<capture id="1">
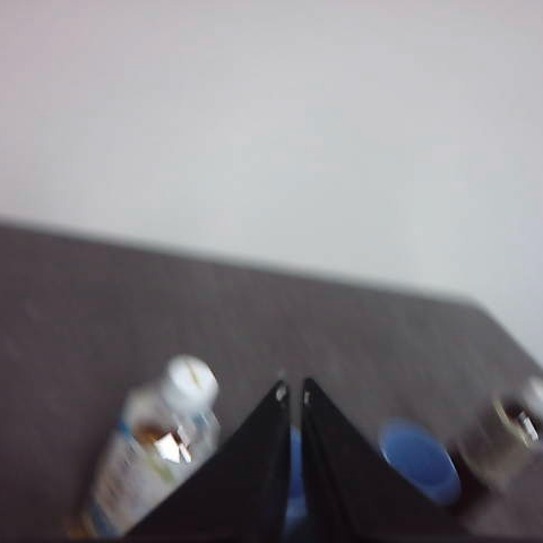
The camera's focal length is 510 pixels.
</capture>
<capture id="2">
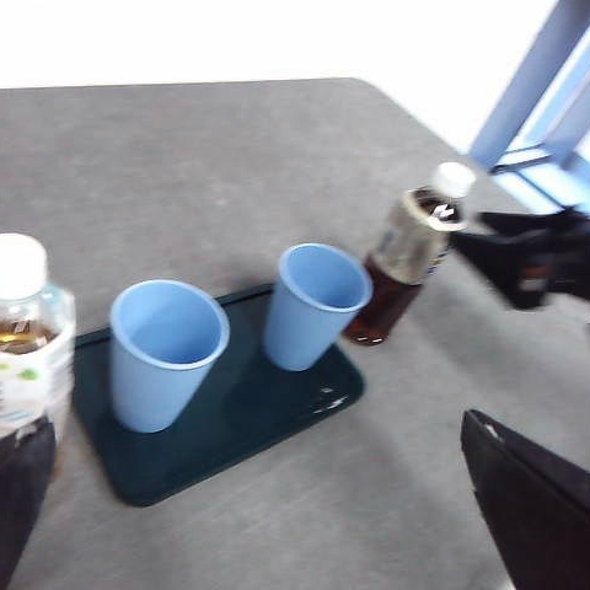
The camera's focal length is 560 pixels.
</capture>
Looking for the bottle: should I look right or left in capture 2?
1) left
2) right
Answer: 2
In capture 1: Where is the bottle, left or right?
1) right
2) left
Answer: 2
